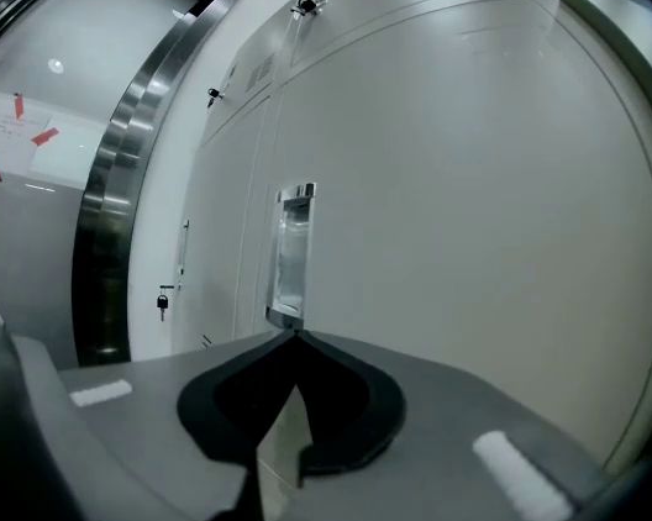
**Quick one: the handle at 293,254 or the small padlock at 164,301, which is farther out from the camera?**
The small padlock sits farther back.

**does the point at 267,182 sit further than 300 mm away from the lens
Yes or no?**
no

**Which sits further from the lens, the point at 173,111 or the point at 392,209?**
The point at 173,111 is deeper.

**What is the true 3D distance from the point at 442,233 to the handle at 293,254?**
Looks like 95 mm.

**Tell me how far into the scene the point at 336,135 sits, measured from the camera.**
Depth: 118 mm.

